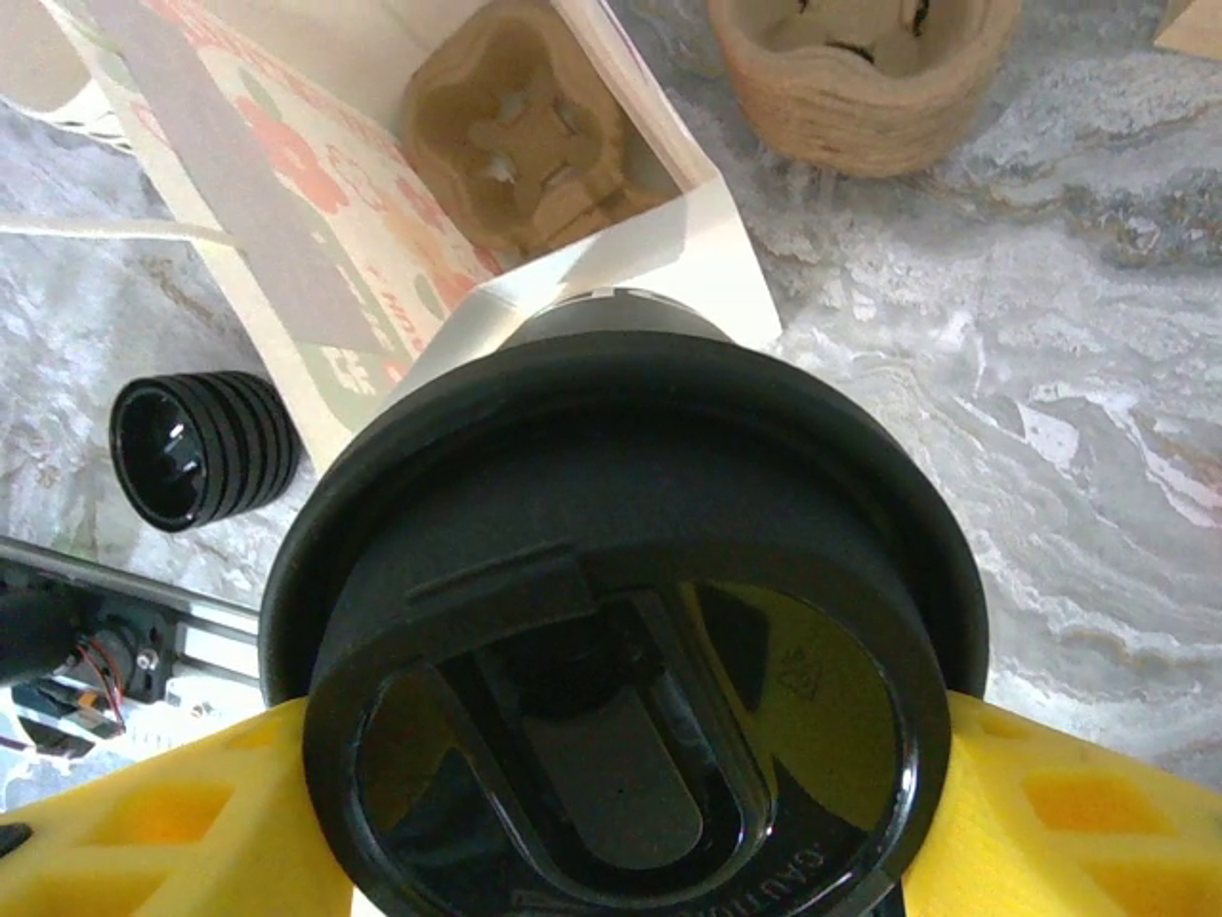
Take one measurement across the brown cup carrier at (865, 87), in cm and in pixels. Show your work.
Physical size ~ 8.9 cm
Edge pixels: (736, 87), (986, 87)
Size in pixels = 986 - 736 = 250 px
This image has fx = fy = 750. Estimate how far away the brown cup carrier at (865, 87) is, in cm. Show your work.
Depth = focal length * physical size / size in pixels = 750 * 8.9 / 250 = 26.7 cm
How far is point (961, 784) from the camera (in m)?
0.07
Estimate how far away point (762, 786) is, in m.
0.08
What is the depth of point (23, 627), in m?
0.49
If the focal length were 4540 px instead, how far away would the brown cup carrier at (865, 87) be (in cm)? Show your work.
Depth = focal length * physical size / size in pixels = 4540 * 8.9 / 250 = 161.6 cm
